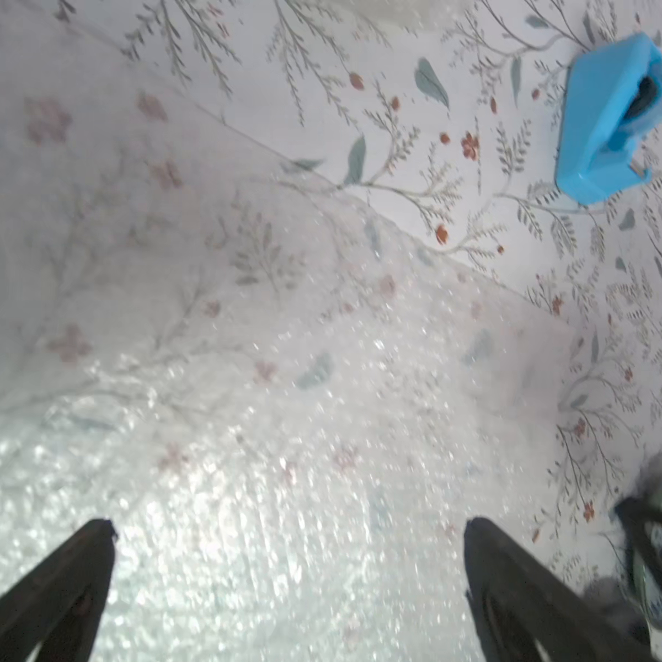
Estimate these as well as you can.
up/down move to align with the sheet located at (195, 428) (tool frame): 2.3 centimetres down
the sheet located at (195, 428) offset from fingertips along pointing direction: 6.4 centimetres
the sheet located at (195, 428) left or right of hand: left
